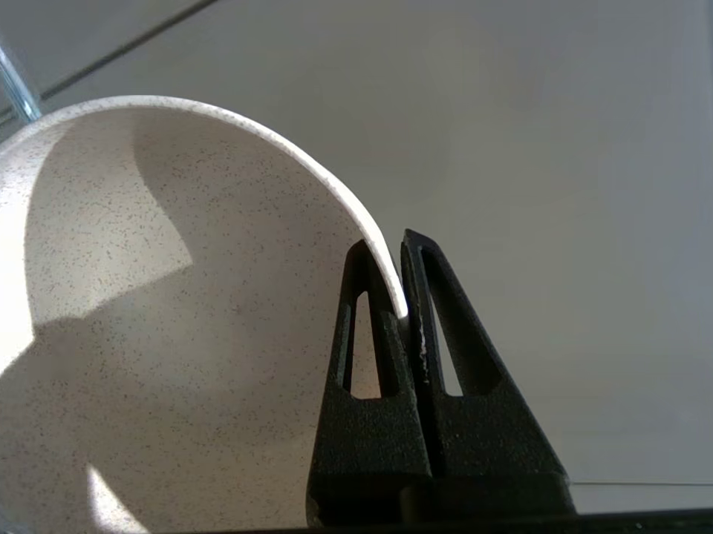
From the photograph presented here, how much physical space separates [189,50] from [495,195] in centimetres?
15.3

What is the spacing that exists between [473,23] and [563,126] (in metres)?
0.054

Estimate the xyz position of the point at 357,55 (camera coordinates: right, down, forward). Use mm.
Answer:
(0, -88, 202)

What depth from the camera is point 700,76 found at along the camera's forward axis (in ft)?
0.569

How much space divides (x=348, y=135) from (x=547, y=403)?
183 mm

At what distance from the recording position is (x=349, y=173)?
0.759 ft

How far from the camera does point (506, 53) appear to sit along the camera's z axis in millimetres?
188

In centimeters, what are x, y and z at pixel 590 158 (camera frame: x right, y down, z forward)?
(9.7, -4.5, 19.9)

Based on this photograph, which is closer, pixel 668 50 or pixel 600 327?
pixel 668 50

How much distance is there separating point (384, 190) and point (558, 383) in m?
0.143

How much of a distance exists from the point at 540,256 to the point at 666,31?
0.100m

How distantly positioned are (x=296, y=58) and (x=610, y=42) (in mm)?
124

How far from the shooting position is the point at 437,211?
9.03 inches

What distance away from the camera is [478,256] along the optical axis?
236 mm

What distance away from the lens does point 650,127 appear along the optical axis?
0.187 m

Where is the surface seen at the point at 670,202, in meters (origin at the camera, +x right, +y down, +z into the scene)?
(0.130, -0.027, 0.199)

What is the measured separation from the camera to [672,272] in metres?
0.215

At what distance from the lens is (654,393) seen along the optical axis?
9.84 inches

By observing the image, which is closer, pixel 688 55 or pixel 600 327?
pixel 688 55

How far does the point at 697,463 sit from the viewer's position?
26.6cm
